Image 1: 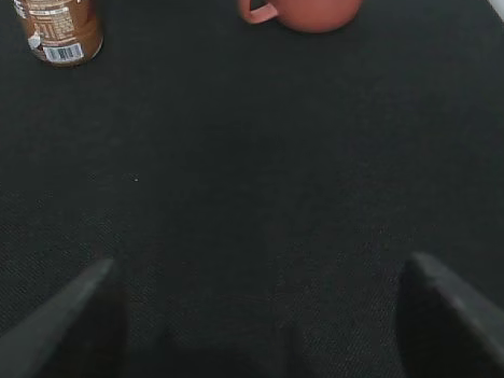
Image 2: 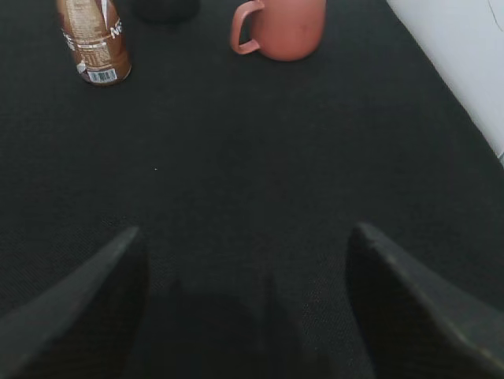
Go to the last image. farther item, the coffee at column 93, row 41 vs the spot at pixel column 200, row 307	The coffee at column 93, row 41.
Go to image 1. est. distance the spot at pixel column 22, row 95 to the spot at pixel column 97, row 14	0.084 meters.
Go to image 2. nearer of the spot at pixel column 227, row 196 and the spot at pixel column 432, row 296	The spot at pixel column 432, row 296.
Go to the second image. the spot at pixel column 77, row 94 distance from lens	0.402 meters.
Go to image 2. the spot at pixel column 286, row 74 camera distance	0.418 meters.
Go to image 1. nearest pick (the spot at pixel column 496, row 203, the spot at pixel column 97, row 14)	The spot at pixel column 496, row 203.
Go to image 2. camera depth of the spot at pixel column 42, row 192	0.341 meters.
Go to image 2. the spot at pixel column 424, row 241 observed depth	0.323 meters.
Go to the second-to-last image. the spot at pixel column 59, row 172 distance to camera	0.363 meters.
